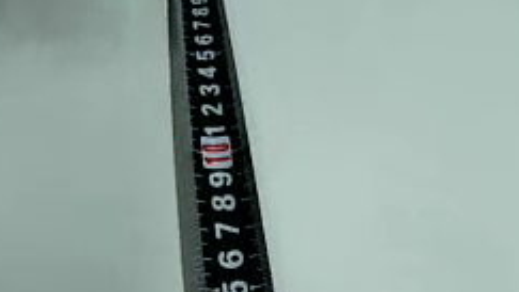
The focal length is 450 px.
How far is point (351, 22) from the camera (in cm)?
21.1
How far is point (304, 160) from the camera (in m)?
0.172
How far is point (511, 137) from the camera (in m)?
0.183
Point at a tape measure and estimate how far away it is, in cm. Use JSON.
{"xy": [229, 290], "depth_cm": 13.6}
